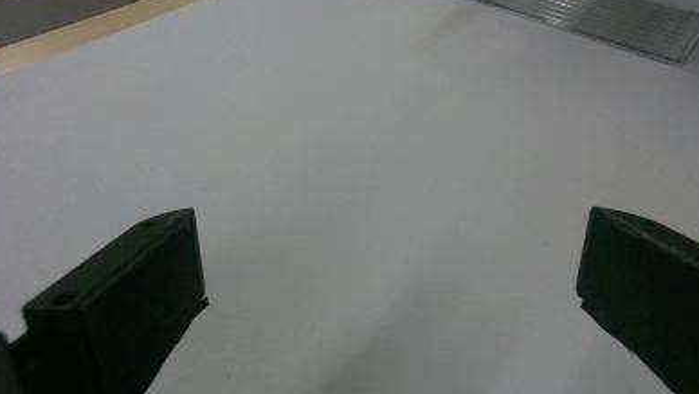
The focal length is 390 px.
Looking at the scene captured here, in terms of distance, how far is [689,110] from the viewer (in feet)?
0.829

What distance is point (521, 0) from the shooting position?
35.1 cm

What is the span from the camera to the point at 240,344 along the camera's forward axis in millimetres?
159

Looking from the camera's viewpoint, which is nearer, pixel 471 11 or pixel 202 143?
pixel 202 143

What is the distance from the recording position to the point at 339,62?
0.293m

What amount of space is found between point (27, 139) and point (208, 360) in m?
0.189

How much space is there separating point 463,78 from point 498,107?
0.037 metres

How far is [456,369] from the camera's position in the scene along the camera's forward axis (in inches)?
5.99

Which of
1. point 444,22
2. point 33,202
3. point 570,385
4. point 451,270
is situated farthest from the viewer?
point 444,22

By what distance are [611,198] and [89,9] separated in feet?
7.008

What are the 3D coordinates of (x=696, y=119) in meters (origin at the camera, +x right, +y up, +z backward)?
(0.226, 0.050, -0.246)

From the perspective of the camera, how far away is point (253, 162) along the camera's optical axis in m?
0.225

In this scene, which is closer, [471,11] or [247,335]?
[247,335]

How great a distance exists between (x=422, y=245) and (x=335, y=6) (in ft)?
0.853

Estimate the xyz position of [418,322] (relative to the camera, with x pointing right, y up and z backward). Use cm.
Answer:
(2.9, -5.3, -16.4)

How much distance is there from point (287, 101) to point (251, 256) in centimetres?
12.0

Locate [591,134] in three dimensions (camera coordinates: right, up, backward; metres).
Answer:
(0.152, 0.040, -0.240)

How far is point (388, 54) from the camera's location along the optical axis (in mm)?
299

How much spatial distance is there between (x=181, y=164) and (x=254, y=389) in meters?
0.133

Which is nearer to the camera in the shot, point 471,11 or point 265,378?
point 265,378

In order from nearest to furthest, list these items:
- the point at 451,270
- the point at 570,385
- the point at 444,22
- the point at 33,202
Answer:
the point at 570,385, the point at 451,270, the point at 33,202, the point at 444,22

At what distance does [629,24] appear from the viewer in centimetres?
32.0

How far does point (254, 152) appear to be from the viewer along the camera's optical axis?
231mm
